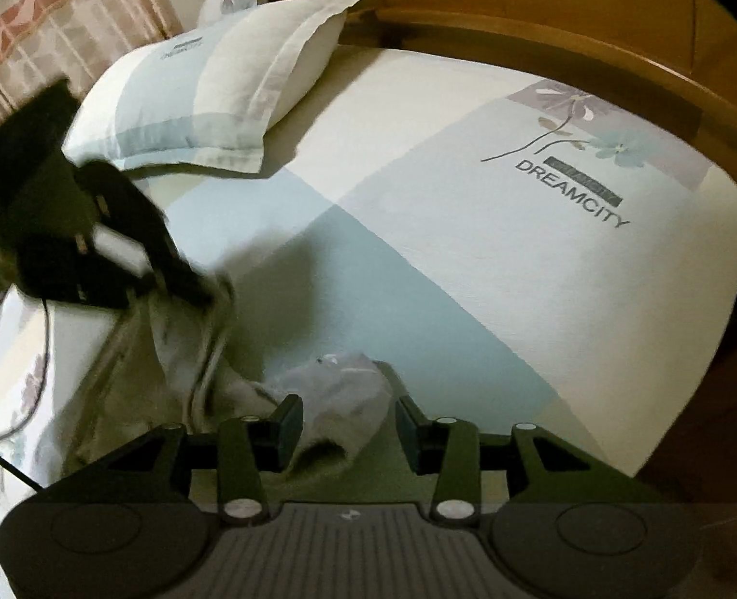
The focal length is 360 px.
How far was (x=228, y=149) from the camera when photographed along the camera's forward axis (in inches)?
15.05

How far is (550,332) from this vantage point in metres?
0.189

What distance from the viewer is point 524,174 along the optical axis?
0.850 ft

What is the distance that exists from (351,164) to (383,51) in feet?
1.151

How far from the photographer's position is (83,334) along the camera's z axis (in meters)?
0.341

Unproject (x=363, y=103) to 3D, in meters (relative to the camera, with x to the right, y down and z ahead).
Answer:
(-0.003, -0.249, 0.409)

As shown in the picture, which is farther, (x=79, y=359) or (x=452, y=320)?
(x=79, y=359)

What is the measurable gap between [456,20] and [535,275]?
42.0 cm

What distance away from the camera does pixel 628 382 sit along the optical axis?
158 millimetres

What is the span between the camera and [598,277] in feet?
0.642

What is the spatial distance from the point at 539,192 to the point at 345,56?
500 millimetres

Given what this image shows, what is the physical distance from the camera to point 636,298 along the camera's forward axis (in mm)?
180

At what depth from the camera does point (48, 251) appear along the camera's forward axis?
0.139 metres

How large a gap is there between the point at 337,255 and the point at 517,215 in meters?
0.138

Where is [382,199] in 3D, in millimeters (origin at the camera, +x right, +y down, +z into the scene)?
(12, -82, 291)

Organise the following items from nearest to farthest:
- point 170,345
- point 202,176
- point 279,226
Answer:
point 170,345, point 279,226, point 202,176

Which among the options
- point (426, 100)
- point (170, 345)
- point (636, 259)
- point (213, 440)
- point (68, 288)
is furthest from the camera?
point (426, 100)

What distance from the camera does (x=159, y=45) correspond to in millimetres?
461

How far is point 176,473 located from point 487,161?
0.302 metres

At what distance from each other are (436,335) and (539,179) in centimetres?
15.6

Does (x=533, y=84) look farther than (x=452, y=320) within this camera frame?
Yes

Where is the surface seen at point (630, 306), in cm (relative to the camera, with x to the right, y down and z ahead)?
(16.2, 0.1, 17.9)

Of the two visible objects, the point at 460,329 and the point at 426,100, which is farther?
the point at 426,100
